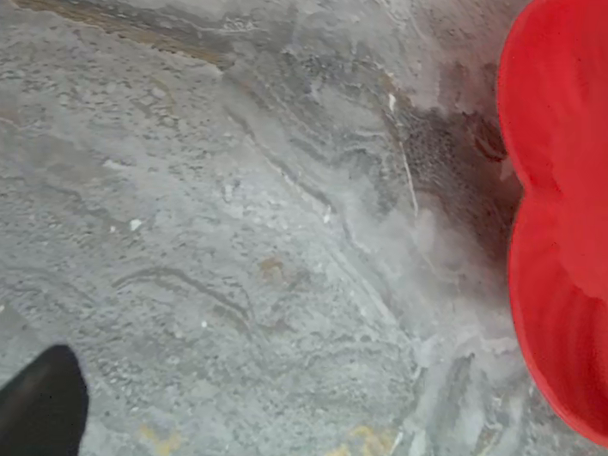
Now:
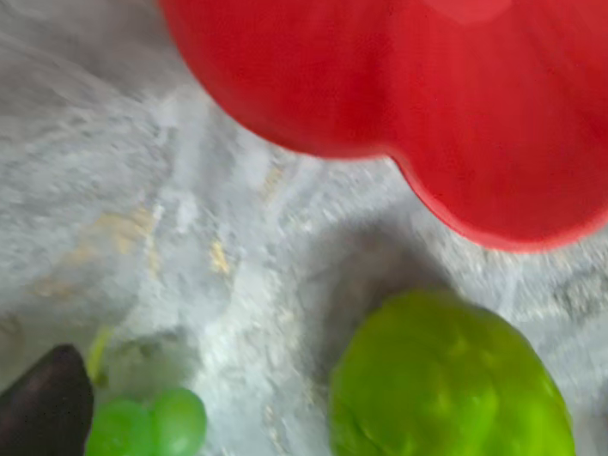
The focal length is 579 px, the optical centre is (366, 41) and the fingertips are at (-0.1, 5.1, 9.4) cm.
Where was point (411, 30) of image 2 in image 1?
[607, 345]
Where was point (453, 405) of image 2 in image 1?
out of view
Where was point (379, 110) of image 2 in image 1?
out of view
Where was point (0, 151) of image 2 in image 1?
[312, 344]
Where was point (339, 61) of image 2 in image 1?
[571, 355]
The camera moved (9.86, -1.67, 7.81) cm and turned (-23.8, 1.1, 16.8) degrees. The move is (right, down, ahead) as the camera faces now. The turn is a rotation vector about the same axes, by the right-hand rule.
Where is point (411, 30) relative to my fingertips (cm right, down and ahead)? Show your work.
In image 1: (607, 345)
Lens distortion: small
Without the rotation = (607, 345) rotated by (23.8, -1.1, -16.8) degrees = (609, 12)
Shift in x = 609 − 411 = 198 px
Pixels from centre = 609 − 366 = 243 px
Depth = (focal length × move right − pixels from centre × move ahead) ÷ shift = (579 × 9.86 − 243 × 7.81) ÷ 198 = (5708.94 − 1897.83) ÷ 198 = 3811.11 ÷ 198 = 19.2 cm
Right of the camera = (x − centre x) × depth ÷ focal length = (411 − 366) × 19.2 ÷ 579 = 1.5 cm
Down from the camera = (y − centre y) × depth ÷ focal length = (30 − 41) × 19.2 ÷ 579 = -0.4 cm
From the fingertips = (right, down, depth) − fingertips = (1.5, -0.4, 19.2) − (-0.1, 5.1, 9.4) = (1.6, -5.5, 9.8) cm
Would the fingertips close on that exact spot? no
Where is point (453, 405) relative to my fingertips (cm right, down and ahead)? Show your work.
In image 1: out of view, so can't triangulate
Depth by eye ≈ 15.1 cm
Right of the camera ≈ 2.3 cm
Down from the camera ≈ 8.9 cm
From the fingertips = (right, down, depth) − fingertips = (2.3, 8.9, 15.1) − (-0.1, 5.1, 9.4) = (2.4, 3.8, 5.7) cm
Would the fingertips close on that exact spot? no
